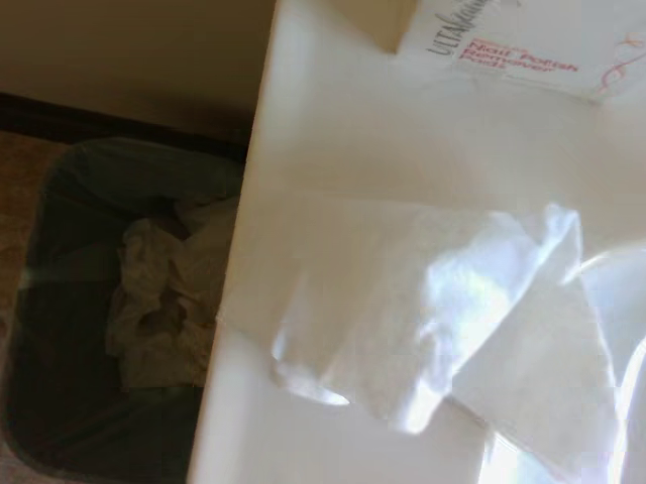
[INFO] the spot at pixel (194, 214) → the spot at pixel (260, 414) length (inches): 27.4
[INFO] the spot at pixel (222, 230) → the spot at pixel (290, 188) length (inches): 24.5
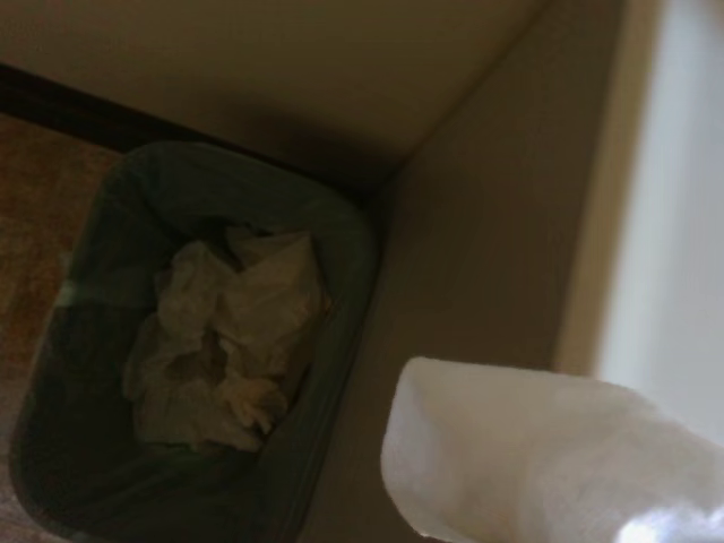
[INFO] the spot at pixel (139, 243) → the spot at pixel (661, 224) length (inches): 23.9
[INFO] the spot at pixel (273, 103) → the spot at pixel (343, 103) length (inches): 4.0
